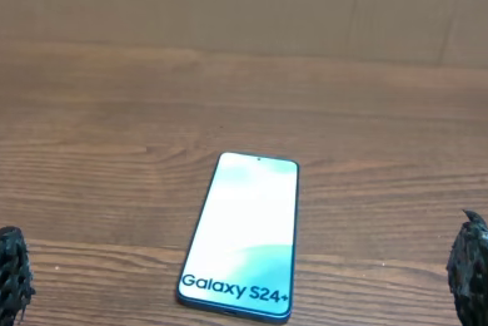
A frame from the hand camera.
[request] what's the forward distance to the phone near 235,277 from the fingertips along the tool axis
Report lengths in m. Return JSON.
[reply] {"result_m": 0.122}
